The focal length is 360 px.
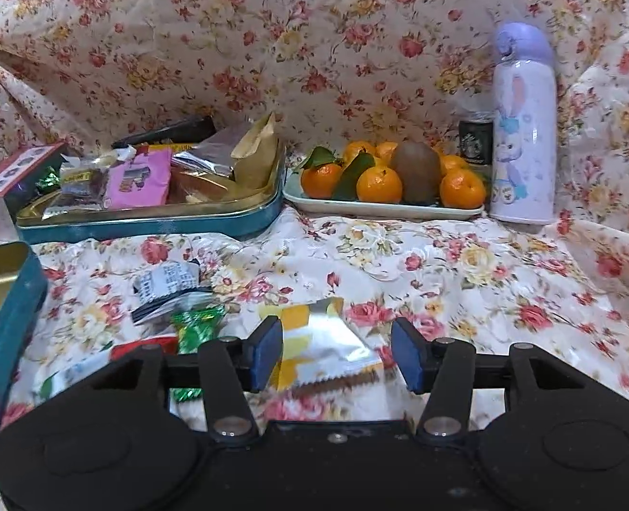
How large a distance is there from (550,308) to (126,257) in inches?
12.55

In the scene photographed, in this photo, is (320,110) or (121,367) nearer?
(121,367)

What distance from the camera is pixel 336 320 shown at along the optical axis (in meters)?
0.182

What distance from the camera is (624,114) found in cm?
20.8

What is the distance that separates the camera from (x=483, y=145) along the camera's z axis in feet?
1.061

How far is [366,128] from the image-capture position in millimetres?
403

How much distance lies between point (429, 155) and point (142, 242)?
26.7cm

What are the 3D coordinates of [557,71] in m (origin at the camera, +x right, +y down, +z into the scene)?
(0.247, -0.187, 0.266)

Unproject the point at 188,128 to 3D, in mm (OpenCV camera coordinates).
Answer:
(-152, -149, 389)

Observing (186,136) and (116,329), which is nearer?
(116,329)

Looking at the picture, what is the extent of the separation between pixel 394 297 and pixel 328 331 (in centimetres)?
6.4

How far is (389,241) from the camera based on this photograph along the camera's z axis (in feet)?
0.883

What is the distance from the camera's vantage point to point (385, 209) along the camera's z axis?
0.975ft

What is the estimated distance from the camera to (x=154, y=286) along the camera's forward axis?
0.203 metres

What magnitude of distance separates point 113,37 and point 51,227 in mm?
237

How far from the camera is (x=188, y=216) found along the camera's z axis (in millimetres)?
279

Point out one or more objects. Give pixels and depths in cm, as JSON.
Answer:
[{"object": "green candy", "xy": [197, 324], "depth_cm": 18.5}, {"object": "small can", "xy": [474, 138], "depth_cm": 32.8}, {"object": "purple bottle", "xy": [525, 133], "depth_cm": 26.0}]

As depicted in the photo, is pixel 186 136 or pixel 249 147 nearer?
pixel 249 147
